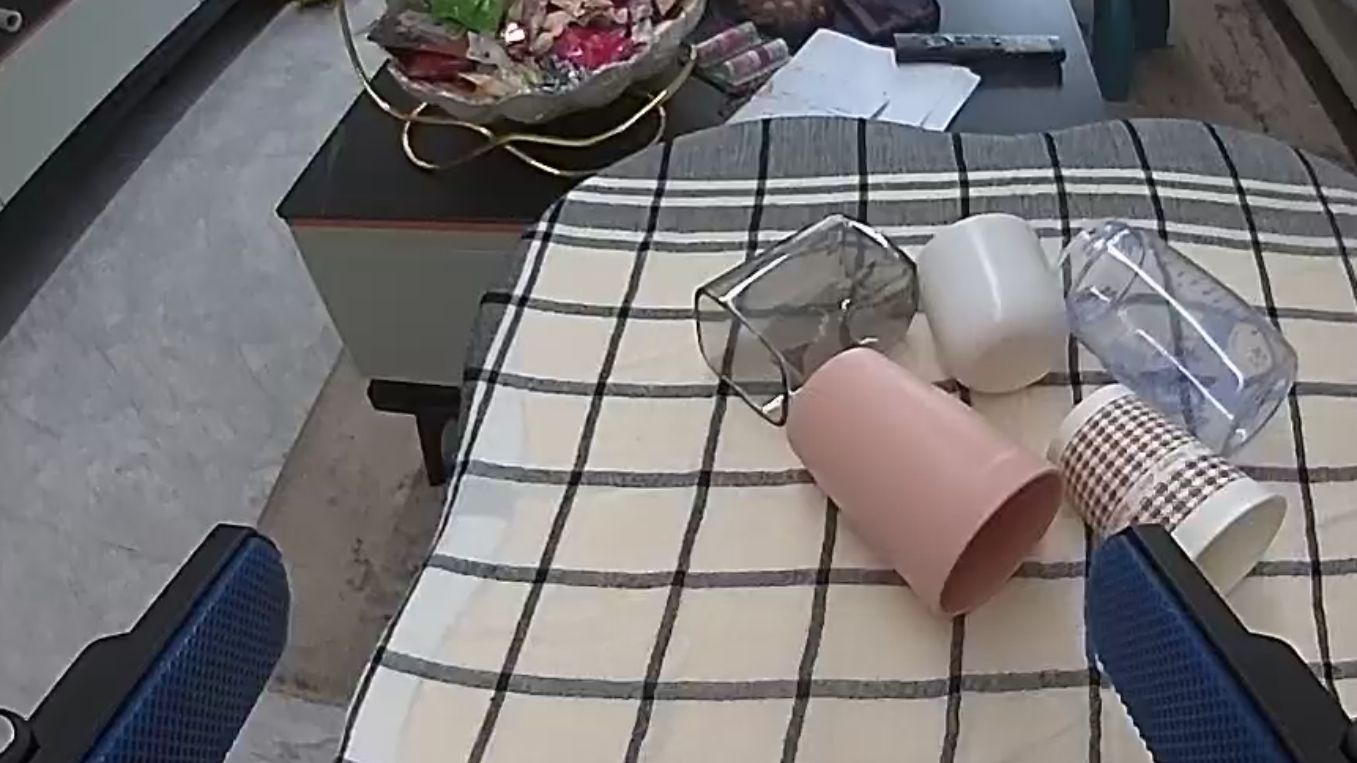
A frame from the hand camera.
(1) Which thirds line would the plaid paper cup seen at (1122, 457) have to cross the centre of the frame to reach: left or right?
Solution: left
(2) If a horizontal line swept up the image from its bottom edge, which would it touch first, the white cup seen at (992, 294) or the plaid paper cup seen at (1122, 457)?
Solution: the plaid paper cup
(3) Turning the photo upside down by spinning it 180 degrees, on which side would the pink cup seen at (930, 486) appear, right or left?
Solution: left
